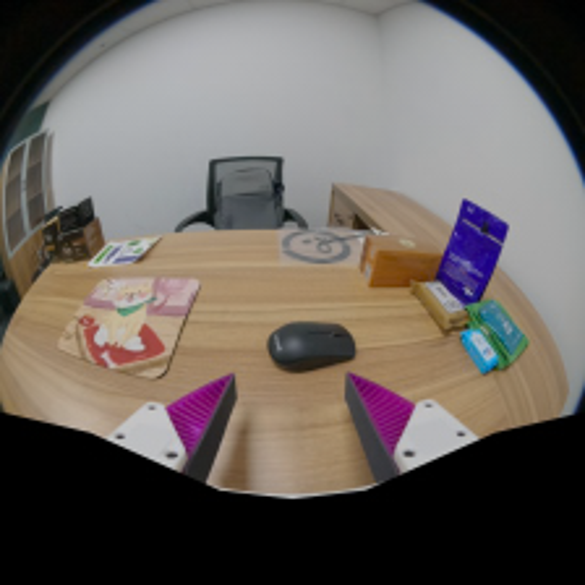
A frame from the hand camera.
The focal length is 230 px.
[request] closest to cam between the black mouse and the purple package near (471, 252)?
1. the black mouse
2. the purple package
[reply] 1
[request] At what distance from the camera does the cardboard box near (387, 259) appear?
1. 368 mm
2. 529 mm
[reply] 1
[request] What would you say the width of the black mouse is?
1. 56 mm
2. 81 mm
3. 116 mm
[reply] 1
